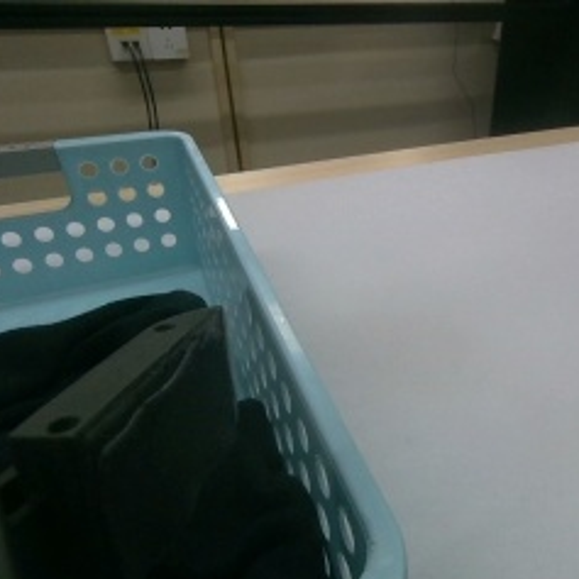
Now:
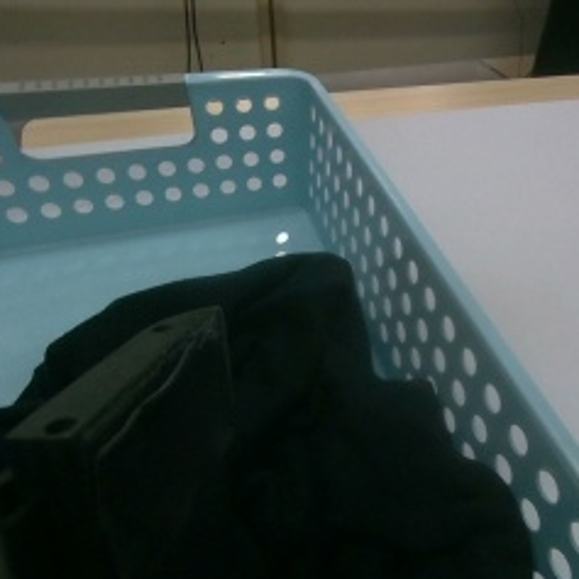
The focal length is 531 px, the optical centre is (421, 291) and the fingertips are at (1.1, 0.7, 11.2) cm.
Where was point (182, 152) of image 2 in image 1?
[58, 217]
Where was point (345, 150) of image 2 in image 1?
[203, 193]
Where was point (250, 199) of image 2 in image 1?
[140, 260]
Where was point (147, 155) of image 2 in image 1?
[20, 221]
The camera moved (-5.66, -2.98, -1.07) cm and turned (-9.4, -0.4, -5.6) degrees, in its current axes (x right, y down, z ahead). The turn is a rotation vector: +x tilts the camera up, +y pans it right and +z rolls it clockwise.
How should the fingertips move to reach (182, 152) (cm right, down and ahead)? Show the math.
Same point in image 1: (58, 217)
Lens distortion: small
Corrected for the turn = (58, 217) rotated by (9.4, 0.4, 5.6) degrees = (62, 89)
Shift in x = 62 - 182 = -120 px
Pixels from centre = 62 - 421 = -359 px
Depth = (focal length * move right - pixels from centre * move ahead) / shift = (531 * (-5.66) - (-359) * (-1.07)) / (-120) = (-3005.46 - 384.13) / (-120) = -3389.59 / (-120) = 28.2 cm
Right of the camera ≈ -12.8 cm
Down from the camera ≈ -7.5 cm
From the fingertips = (right, down, depth) - fingertips = (-12.8, -7.5, 28.2) - (1.1, 0.7, 11.2) = (-13.9, -8.2, 17.0) cm
Is that point where the fingertips would close? no
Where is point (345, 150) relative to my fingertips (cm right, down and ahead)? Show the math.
Same point in image 1: (203, 193)
Lens distortion: small
Corrected for the turn = (203, 193) rotated by (9.4, 0.4, 5.6) degrees = (212, 78)
Shift in x = 212 - 345 = -133 px
Pixels from centre = 212 - 421 = -209 px
Depth = (focal length * move right - pixels from centre * move ahead) / shift = (531 * (-5.66) - (-209) * (-1.07)) / (-133) = (-3005.46 - 223.63) / (-133) = -3229.09 / (-133) = 24.3 cm
Right of the camera = (x - centre x) * depth / focal length = (345 - 421) * 24.3 / 531 = -3.5 cm
Down from the camera = (y - centre y) * depth / focal length = (150 - 291) * 24.3 / 531 = -6.5 cm
From the fingertips = (right, down, depth) - fingertips = (-3.5, -6.5, 24.3) - (1.1, 0.7, 11.2) = (-4.6, -7.2, 13.1) cm
Is that point where the fingertips would close? no
